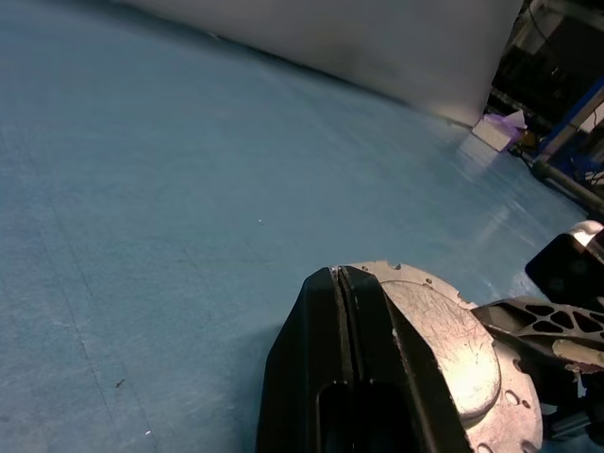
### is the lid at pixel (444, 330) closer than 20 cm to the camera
Yes.

